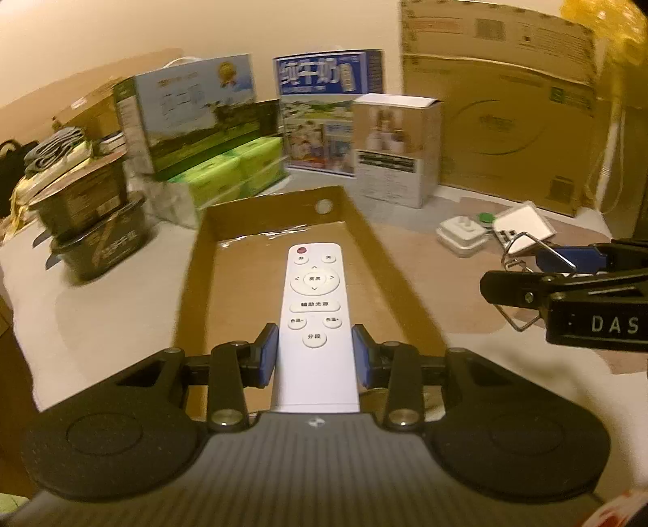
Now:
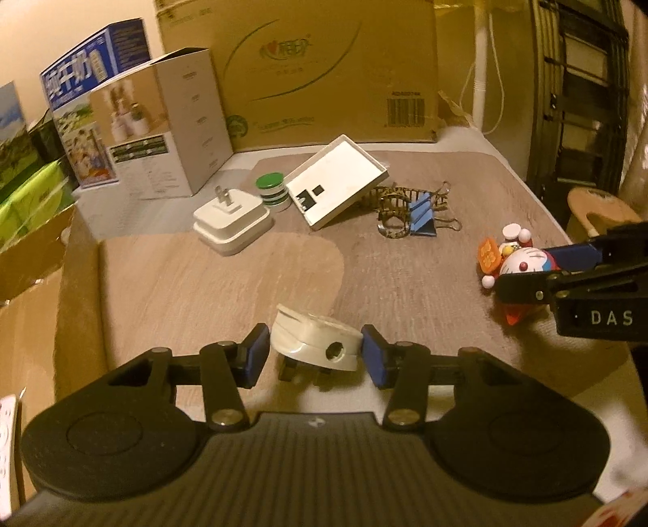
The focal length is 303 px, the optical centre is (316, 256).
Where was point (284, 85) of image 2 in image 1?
[489, 149]
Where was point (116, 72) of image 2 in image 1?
[365, 90]
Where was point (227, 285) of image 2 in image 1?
[465, 274]
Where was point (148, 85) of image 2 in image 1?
[416, 121]
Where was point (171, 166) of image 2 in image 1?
[410, 183]
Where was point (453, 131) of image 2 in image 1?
[585, 212]
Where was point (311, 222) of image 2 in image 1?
[509, 252]
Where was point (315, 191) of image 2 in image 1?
[510, 233]
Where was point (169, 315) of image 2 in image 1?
[431, 283]
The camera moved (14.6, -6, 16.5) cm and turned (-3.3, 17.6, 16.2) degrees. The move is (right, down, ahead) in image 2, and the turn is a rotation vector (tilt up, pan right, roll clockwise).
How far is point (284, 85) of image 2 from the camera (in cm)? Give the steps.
Same point in image 1: (489, 149)
Lens distortion: too large to triangulate
Estimated depth: about 37.3 cm
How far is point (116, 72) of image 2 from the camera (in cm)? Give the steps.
Same point in image 1: (365, 90)
Lens distortion: too large to triangulate
Estimated depth: about 31.5 cm
